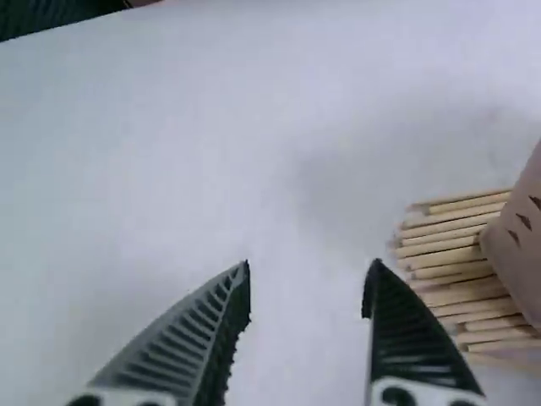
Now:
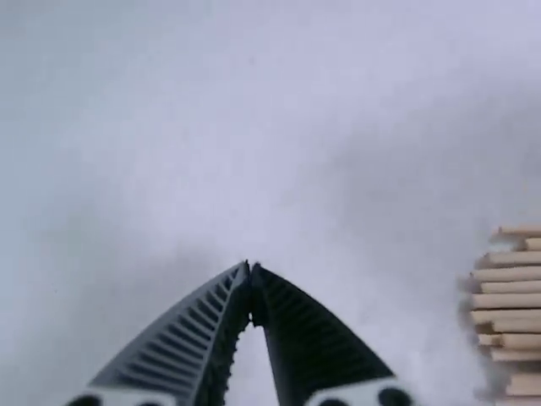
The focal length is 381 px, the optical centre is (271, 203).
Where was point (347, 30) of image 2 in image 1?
[298, 77]
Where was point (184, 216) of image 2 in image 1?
[195, 225]
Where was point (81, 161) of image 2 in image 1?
[114, 196]
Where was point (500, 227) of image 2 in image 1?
[412, 202]
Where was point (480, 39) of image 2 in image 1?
[392, 72]
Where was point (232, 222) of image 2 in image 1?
[230, 224]
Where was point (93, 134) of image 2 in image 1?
[120, 175]
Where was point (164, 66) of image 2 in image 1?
[166, 119]
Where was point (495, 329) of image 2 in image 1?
[412, 268]
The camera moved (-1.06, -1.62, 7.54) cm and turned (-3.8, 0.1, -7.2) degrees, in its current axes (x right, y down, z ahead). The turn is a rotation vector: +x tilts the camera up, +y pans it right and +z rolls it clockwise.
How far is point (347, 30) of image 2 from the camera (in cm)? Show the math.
Match in image 1: (298, 77)
Lens distortion: small
Without the rotation = (298, 77) rotated by (3.8, -0.1, 7.2) degrees = (316, 53)
Shift in x = 316 − 347 = -31 px
Pixels from centre = 316 − 271 = 45 px
Depth = (focal length × move right − pixels from centre × move ahead) / shift = (381 × (-1.06) − 45 × 7.54) / (-31) = (-403.86 − 339.3) / (-31) = -743.16 / (-31) = 24.0 cm
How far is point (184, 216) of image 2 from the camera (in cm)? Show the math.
Match in image 1: (195, 225)
Lens distortion: small
Without the rotation = (195, 225) rotated by (3.8, -0.1, 7.2) degrees = (194, 190)
Shift in y = 190 − 216 = -26 px
Pixels from centre = 190 − 203 = -13 px
Depth = (focal length × move down − pixels from centre × move ahead) / shift = (381 × (-1.62) − (-13) × 7.54) / (-26) = (-617.22 − (-98.02)) / (-26) = -519.2 / (-26) = 20.0 cm
